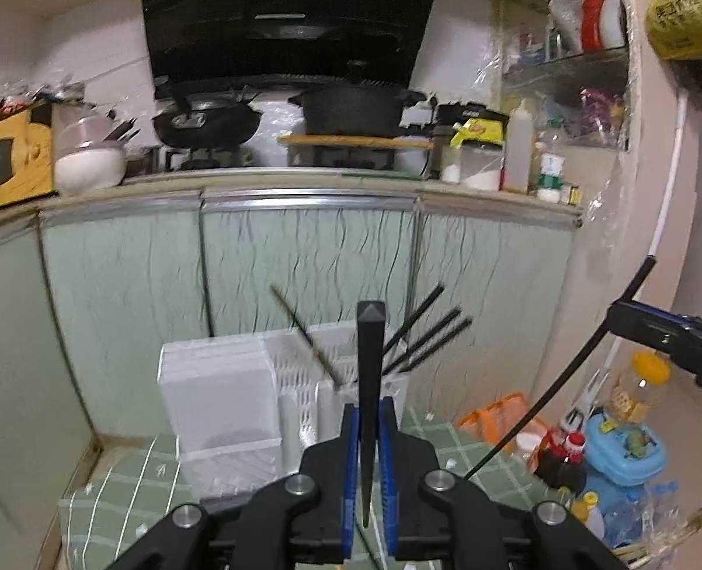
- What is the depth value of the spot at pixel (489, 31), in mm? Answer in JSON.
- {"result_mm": 1096}
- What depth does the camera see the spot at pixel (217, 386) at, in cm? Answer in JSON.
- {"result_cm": 29.3}
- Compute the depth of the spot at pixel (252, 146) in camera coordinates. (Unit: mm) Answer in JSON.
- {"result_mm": 1180}
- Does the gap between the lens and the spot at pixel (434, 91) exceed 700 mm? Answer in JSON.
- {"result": true}
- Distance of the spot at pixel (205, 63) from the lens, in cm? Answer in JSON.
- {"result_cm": 97.1}
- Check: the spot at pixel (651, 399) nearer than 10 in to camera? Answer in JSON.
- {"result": false}
